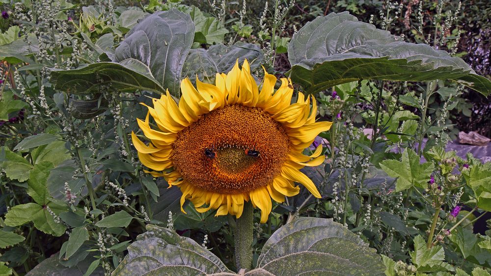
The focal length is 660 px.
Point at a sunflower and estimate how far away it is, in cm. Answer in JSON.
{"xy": [231, 142], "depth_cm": 81.7}
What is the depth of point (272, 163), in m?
0.83
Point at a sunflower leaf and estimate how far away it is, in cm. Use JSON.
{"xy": [138, 58], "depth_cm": 89.9}
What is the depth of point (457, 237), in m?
0.94
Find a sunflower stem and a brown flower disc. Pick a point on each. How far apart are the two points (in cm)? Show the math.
Sunflower stem: pixel (244, 238), depth ≈ 87.4 cm
Brown flower disc: pixel (230, 150), depth ≈ 83.2 cm
Offset in the image plane ≈ 12.0 cm
Depth offset = 87.4 - 83.2 = 4.2 cm
Distance = √(offset in the image plane² + depth offset²) = √(12.0² + 4.2²) = 12.7 cm
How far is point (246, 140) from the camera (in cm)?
81.2
